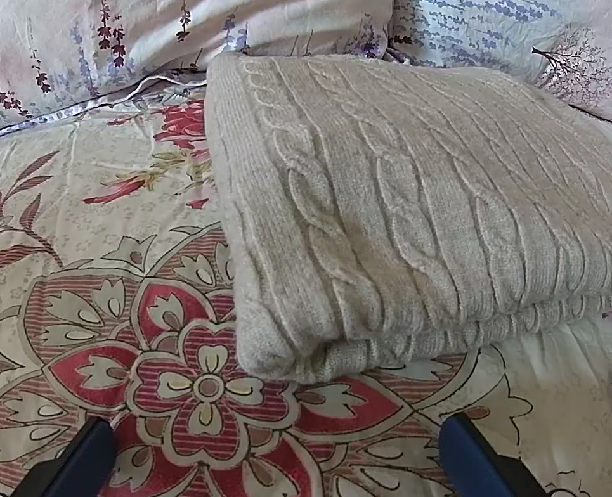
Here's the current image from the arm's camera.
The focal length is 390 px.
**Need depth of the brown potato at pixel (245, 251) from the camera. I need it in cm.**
I can't tell, because I don't see any brown potato.

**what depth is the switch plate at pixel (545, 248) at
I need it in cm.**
I'd need a view that shows the switch plate, and this one doesn't.

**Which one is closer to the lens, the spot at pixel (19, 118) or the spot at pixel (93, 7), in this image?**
The closer one is the spot at pixel (93, 7).

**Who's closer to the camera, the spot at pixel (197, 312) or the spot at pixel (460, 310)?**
The spot at pixel (460, 310) is nearer the lens.

